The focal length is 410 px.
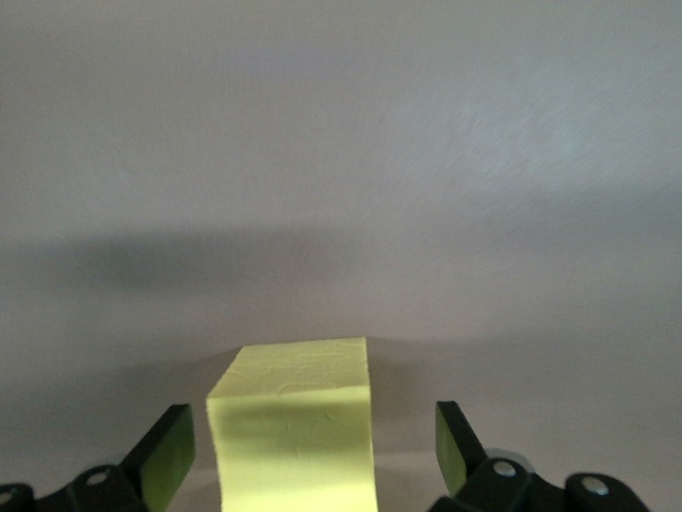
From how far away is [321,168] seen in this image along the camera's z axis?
20.6 cm

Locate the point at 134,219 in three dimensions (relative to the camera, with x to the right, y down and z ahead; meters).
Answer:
(-0.107, -0.020, 0.210)

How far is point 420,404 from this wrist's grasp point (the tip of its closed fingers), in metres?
0.08

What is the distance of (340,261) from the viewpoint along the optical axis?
0.698ft

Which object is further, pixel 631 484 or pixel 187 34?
pixel 631 484

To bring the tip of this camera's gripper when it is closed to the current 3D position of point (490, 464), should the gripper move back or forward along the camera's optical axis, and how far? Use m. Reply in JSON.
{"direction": "back", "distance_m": 0.057}

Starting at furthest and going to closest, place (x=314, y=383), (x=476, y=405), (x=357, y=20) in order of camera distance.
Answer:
(x=476, y=405) > (x=357, y=20) > (x=314, y=383)

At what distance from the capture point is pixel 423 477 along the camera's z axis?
22.9 centimetres

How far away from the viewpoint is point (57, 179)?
0.680 feet

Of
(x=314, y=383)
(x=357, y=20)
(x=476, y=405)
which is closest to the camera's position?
(x=314, y=383)

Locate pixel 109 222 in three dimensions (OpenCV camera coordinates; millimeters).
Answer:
(-120, -18, 210)

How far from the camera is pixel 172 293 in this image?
0.21 metres

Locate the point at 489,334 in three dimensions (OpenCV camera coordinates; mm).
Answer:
(77, 41, 218)

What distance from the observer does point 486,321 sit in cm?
21.7

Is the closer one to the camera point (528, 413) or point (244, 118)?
point (244, 118)

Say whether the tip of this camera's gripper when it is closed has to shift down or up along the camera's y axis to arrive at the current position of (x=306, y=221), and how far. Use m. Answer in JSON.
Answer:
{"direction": "up", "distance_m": 0.078}

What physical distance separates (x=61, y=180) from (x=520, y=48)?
0.780 feet

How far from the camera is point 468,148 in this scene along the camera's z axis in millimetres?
205

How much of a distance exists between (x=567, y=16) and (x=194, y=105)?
7.32 inches

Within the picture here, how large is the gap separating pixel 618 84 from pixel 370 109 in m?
0.12

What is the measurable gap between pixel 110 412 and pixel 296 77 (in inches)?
8.02

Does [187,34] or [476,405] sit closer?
[187,34]

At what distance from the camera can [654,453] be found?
0.743 ft

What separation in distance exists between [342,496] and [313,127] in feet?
0.54

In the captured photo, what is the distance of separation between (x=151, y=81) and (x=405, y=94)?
12.5 cm

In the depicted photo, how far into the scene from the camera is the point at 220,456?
160mm

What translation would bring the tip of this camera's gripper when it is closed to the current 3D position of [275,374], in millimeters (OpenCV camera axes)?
(-18, -9, 13)
